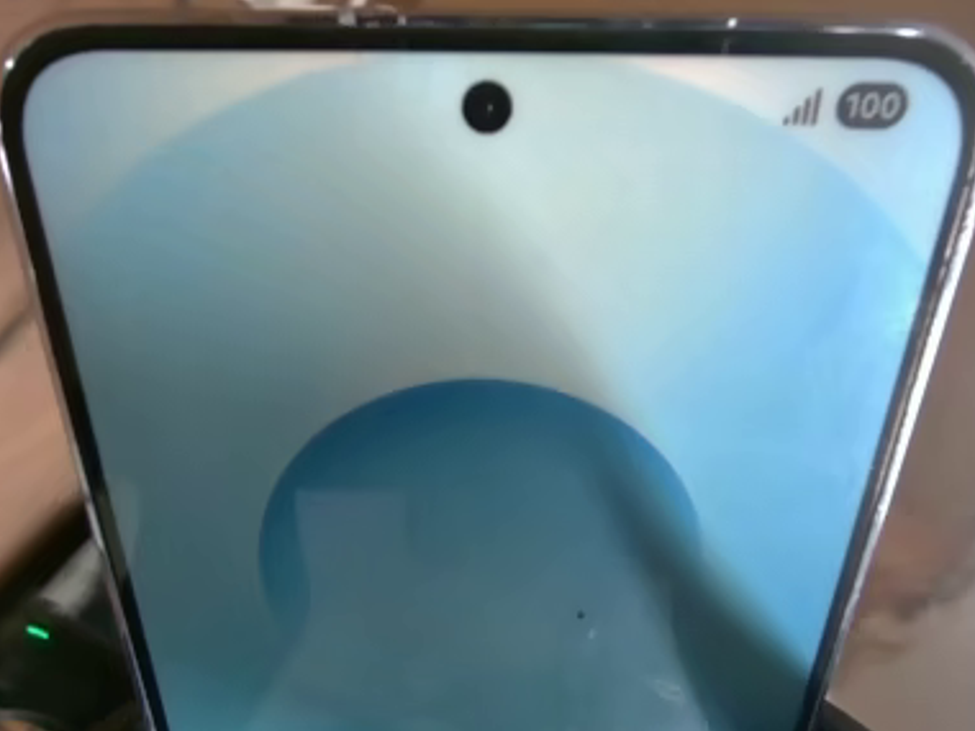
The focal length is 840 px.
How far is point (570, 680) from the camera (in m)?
0.084
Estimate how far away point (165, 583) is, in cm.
7.9
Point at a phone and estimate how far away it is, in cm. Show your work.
Location: (493, 278)
Endpoints: (80, 460), (896, 460)
Span in pixels = 896 − 80 = 816 px
Real span ≈ 7.1 cm
Distance from the camera = focal length × real span ÷ span in pixels = 840 × 7.1 ÷ 816 = 7.3 cm
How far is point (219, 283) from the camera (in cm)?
6.7
